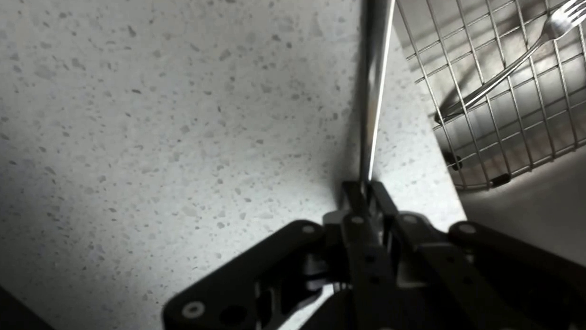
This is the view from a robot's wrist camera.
What's the difference between how far pixel 481,105 is and how far pixel 354,162 is from the camera (inches)? 8.9 inches
depth check: the sink at pixel 522,213 vs the speckled grey worktop at pixel 182,137, which is farther The sink
What's the depth of pixel 355,29 in this frame (inches)? 5.5 inches
Give me the range from the camera to pixel 574,55. Give it in inches. 14.8 inches
How much distance separates the camera from pixel 73,76 (inches)? 5.6 inches
How much distance lies between the sink at pixel 522,213 and the speckled grey worktop at pixel 182,137, point to point (inches)? 16.1 inches
How far is pixel 398,165 from me, looking through this camera (inches)? 6.4 inches
